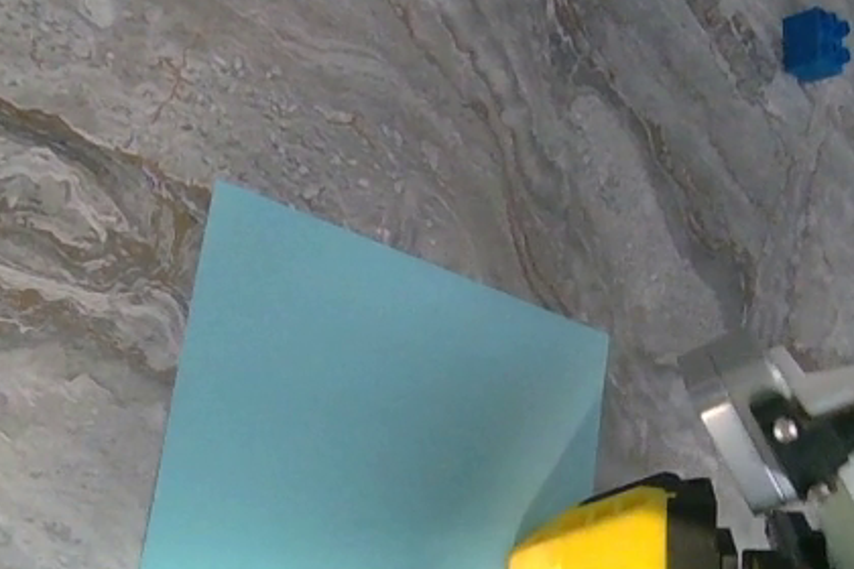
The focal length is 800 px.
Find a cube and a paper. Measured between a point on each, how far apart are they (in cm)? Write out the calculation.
Cube: pixel (814, 45), depth ~ 44.7 cm
Paper: pixel (346, 521), depth ~ 26.4 cm
Gap in the image plane ~ 35.3 cm
Depth gap = 44.7 - 26.4 = 18.3 cm
Straight-line distance = sqrt(gap in the image plane**2 + depth gap**2) = sqrt(35.3**2 + 18.3**2) = 39.8 cm
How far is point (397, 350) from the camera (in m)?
0.280
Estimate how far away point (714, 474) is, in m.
0.398
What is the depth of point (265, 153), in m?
0.251
